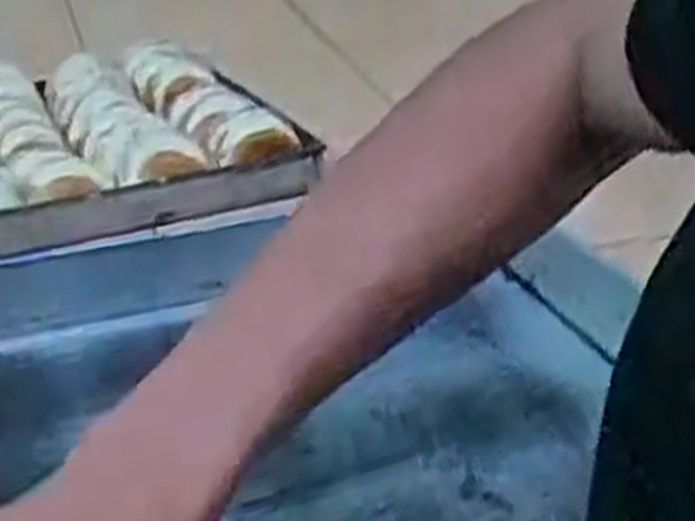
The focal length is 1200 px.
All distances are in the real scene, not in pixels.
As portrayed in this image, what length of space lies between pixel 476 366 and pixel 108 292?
270 mm

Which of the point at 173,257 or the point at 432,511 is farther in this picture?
the point at 173,257

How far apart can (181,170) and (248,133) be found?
0.145 metres

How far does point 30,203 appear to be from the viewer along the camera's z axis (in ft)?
4.336

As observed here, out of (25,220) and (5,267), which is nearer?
(5,267)

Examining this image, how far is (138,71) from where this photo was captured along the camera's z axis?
64.87 inches

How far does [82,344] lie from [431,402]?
0.261 meters

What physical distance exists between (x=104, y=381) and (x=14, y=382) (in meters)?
0.064

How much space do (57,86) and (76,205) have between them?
0.321 meters

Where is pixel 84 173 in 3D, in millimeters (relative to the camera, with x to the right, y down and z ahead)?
(-304, -101, 1365)

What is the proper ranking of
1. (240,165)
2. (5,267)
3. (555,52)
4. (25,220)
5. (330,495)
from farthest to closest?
(240,165) → (25,220) → (5,267) → (330,495) → (555,52)

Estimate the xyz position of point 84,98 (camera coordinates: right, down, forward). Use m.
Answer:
(-0.345, -0.213, 1.545)

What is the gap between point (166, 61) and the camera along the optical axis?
1.674 metres

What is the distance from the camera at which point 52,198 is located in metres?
1.329

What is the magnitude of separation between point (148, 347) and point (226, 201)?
1.815ft

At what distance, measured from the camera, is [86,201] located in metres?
1.347

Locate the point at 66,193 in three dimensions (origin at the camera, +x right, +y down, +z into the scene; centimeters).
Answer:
(-31.9, -7.6, 133.6)

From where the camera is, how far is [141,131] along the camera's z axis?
1.457 meters

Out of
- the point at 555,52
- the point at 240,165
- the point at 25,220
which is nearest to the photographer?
the point at 555,52

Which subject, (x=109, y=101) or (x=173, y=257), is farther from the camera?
(x=109, y=101)

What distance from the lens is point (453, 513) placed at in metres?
0.707

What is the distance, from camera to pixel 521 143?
0.426 m

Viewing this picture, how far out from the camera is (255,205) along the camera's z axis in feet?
4.704
